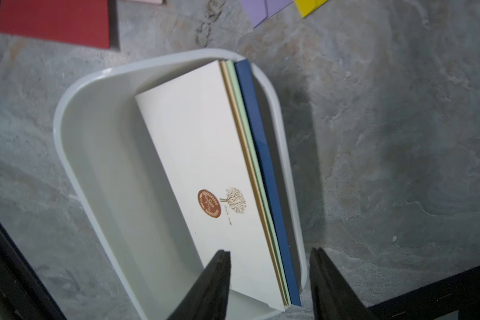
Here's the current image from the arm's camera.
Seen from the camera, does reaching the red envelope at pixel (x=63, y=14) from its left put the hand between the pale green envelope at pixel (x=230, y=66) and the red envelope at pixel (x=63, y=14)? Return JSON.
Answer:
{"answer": "no"}
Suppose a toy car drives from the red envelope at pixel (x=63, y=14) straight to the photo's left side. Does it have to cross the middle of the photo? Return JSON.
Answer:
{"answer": "no"}
